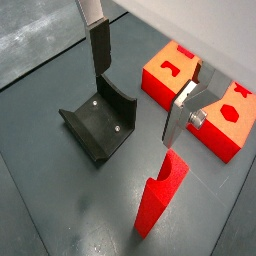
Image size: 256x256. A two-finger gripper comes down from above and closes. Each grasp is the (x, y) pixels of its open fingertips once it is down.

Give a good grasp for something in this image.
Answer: [[144, 171], [179, 211]]

